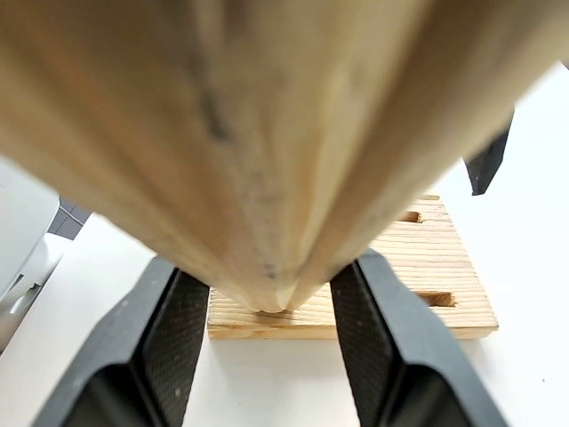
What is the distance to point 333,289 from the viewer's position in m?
0.09

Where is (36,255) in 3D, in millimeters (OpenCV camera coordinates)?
(-188, 21, 209)

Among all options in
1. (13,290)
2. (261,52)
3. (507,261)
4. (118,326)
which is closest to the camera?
(261,52)

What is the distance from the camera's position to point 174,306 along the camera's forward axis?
0.220ft

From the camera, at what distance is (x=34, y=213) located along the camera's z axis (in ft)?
0.62

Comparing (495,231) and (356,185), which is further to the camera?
(495,231)

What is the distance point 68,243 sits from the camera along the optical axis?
9.63 inches

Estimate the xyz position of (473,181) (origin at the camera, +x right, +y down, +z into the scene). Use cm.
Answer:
(10.6, -2.6, 14.8)

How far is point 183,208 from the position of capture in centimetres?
5.2

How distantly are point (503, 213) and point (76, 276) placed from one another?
437 mm

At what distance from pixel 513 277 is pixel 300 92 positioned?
1.072ft

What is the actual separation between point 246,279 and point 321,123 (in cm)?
4.6

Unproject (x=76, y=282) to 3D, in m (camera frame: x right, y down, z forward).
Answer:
(-0.167, 0.044, 0.225)

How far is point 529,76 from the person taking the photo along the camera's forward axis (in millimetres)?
41

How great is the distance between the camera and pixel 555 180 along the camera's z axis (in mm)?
347

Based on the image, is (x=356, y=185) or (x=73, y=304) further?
(x=73, y=304)

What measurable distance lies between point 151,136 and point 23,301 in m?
0.25

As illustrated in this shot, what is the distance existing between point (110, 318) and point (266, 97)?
5.7 cm

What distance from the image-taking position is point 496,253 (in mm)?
277

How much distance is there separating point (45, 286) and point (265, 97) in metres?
0.27

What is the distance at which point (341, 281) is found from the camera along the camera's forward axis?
8.0 centimetres

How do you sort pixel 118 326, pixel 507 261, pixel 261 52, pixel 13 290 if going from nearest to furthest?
pixel 261 52, pixel 118 326, pixel 13 290, pixel 507 261
